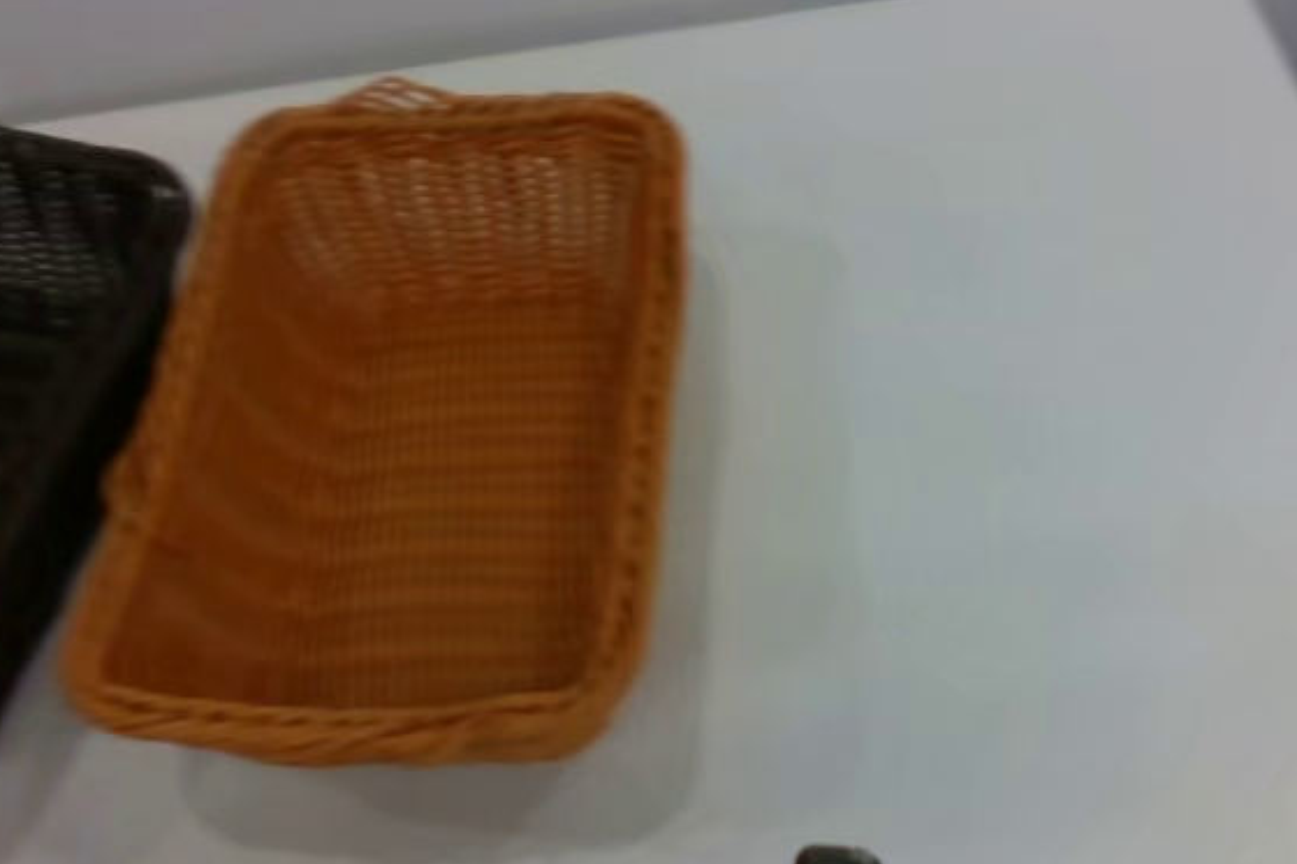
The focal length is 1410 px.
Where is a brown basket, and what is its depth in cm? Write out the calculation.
Position in the image: (385, 531)
Opposite edges: (152, 399), (663, 451)
Apparent size = sqrt((663 - 152)^2 + (451 - 399)^2) = 514 px
Real size: about 19.5 cm
Distance from the camera = focal length * real size / apparent size = 1410 * 19.5 / 514 = 53.5 cm
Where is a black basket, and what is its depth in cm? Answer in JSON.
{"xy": [75, 225], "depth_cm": 64.7}
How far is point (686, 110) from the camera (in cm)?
70.4
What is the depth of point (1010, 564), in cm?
54.2
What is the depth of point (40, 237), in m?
0.658
